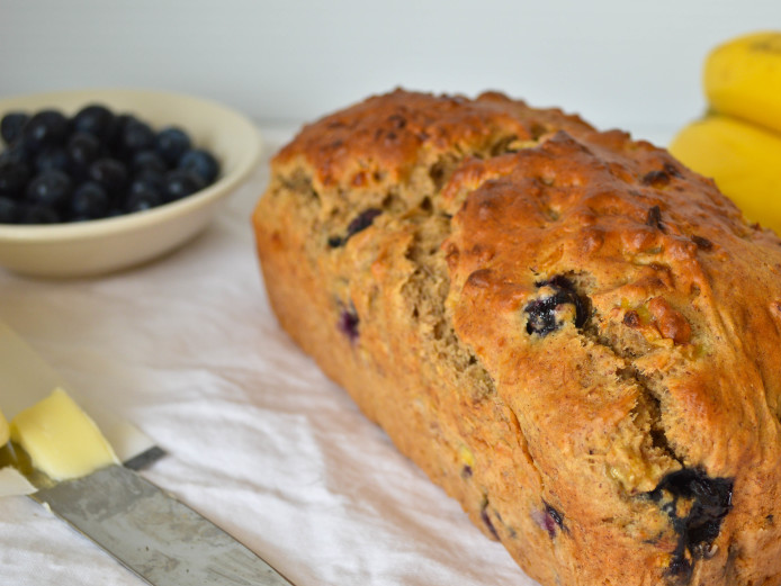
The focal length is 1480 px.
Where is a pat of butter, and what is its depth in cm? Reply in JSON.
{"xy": [61, 438], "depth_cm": 40.1}
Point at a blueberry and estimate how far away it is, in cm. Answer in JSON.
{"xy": [692, 514], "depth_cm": 34.2}
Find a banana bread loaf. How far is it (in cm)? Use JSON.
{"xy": [584, 349], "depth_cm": 35.4}
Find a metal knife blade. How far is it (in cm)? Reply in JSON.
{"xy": [207, 576], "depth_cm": 36.7}
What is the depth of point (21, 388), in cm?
42.4
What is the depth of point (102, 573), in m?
0.371
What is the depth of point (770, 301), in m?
0.364
